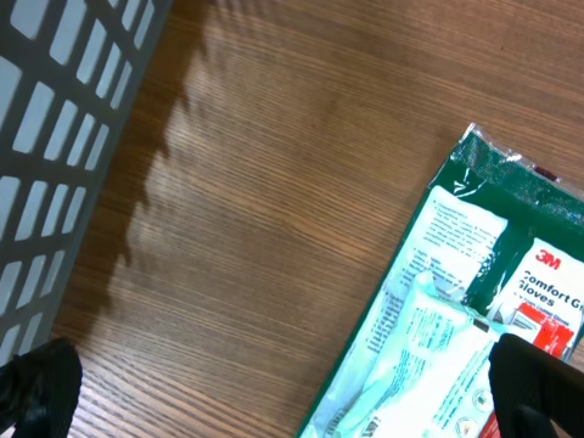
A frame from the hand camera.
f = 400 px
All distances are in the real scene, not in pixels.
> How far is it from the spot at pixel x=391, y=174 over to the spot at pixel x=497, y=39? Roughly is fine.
5 inches.
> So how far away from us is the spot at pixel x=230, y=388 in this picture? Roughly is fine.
10 inches.
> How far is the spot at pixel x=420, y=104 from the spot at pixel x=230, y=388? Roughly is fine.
9 inches.
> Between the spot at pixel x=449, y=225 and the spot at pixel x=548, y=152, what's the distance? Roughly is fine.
4 inches.
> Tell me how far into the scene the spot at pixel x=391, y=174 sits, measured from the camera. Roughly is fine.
11 inches.
